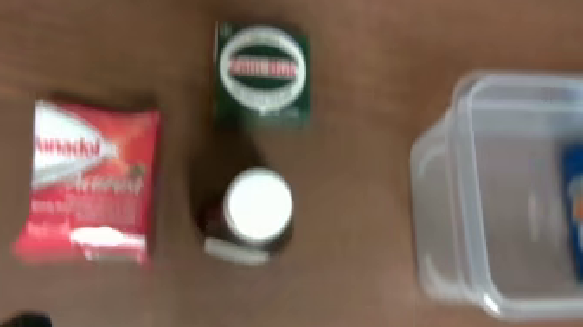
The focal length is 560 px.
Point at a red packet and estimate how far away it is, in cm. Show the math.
Pixel: (89, 222)
Opposite edges: (81, 257), (95, 109)
Span in the image = √((95 - 81)² + (257 - 109)²) = 149 px
True span ≈ 8.4 cm
Depth = focal length × true span / span in the image = 560 × 8.4 / 149 = 31.6 cm
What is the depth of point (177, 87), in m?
0.377
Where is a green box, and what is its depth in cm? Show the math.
Pixel: (262, 51)
Opposite edges: (215, 74), (308, 74)
Span in the image = 308 - 215 = 93 px
True span ≈ 6.1 cm
Depth = focal length × true span / span in the image = 560 × 6.1 / 93 = 36.7 cm
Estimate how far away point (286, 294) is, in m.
0.354
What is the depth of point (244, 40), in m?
0.370
